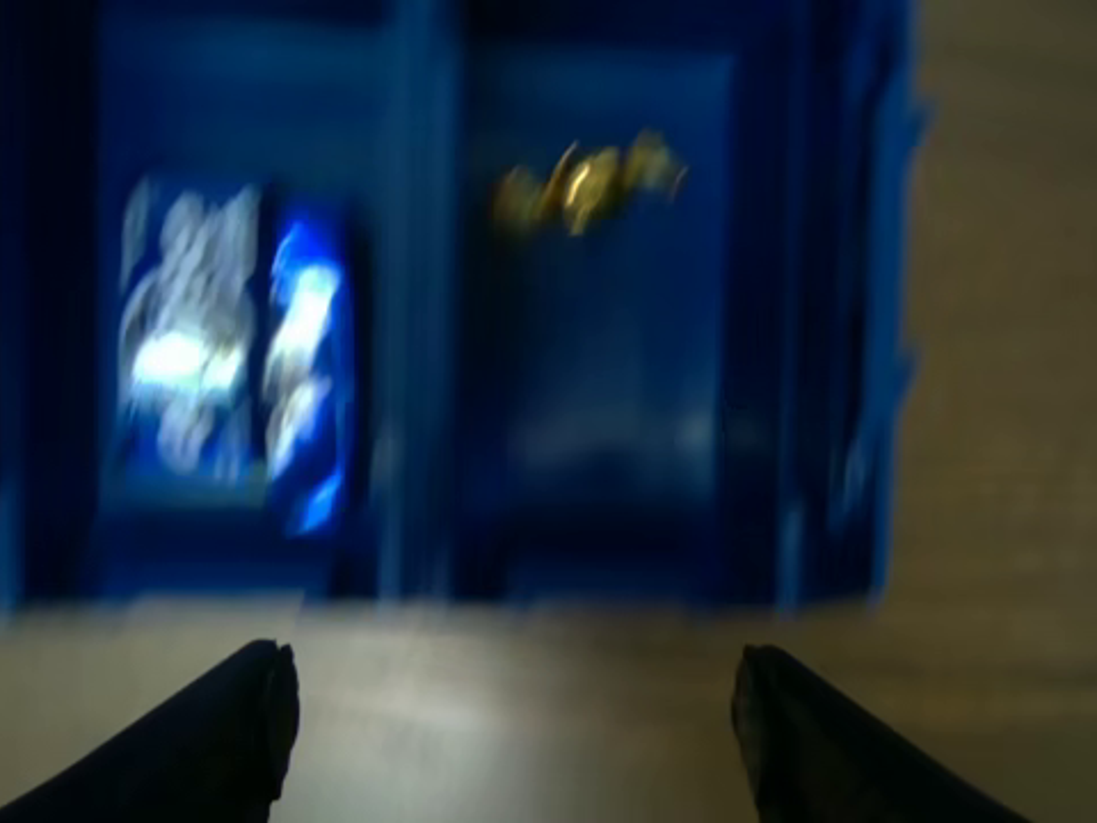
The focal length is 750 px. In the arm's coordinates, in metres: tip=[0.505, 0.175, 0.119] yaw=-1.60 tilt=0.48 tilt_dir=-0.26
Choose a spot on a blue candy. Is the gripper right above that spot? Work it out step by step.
Blue candy: at (231, 344)
Going straight down, the gripper lands at: (478, 509)
Offset right in the picture ≈ -0.065 m
Offset up in the picture ≈ 0.045 m
Picture right, in the arm's axes = (cos(yaw), sin(yaw)) = (cos(-1.60), sin(-1.60)) = (-0.029, -1.000)
Picture up, in the arm's axes = (-sin(yaw), cos(yaw)) = (1.000, -0.029)
Move = offset right × picture right + offset up × picture up = -0.065 × (-0.029, -1.000) + 0.045 × (1.000, -0.029) = (0.047, 0.064) m
Target = tip + move = (0.505, 0.175) + (0.047, 0.064) = (0.552, 0.239) m
Length of the move = √(0.047² + 0.064²) = 0.079 m
Lined up (within 0.02 m)? 0.079 ≥ 0.02, so no
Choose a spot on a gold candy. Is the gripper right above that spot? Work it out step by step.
Gold candy: at (583, 186)
Going straight down, the gripper lands at: (478, 509)
Offset right in the picture ≈ 0.027 m
Offset up in the picture ≈ 0.095 m
Picture right, in the arm's axes = (cos(yaw), sin(yaw)) = (cos(-1.60), sin(-1.60)) = (-0.029, -1.000)
Picture up, in the arm's axes = (-sin(yaw), cos(yaw)) = (1.000, -0.029)
Move = offset right × picture right + offset up × picture up = 0.027 × (-0.029, -1.000) + 0.095 × (1.000, -0.029) = (0.094, -0.030) m
Target = tip + move = (0.505, 0.175) + (0.094, -0.030) = (0.599, 0.145) m
Length of the move = √(0.094² + (-0.030)²) = 0.099 m
Lined up (within 0.02 m)? 0.099 ≥ 0.02, so no
